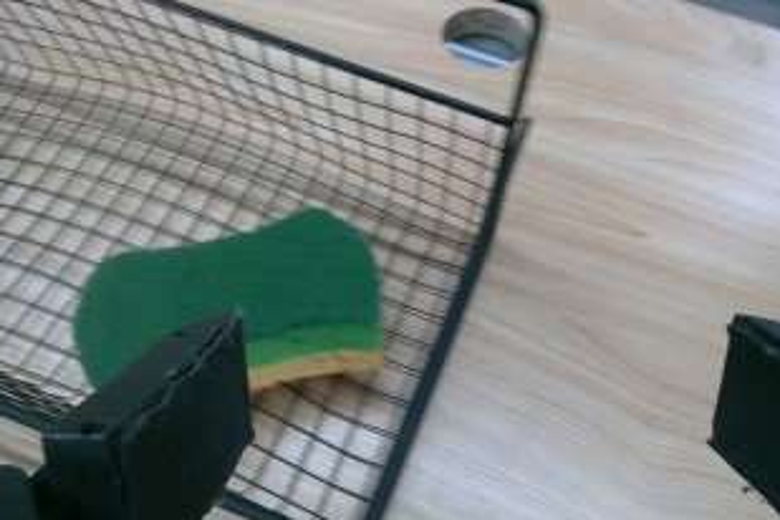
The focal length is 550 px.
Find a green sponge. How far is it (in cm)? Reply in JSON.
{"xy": [241, 296], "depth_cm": 18.3}
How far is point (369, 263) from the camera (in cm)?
19.2
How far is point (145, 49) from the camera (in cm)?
29.2
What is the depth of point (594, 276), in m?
0.247
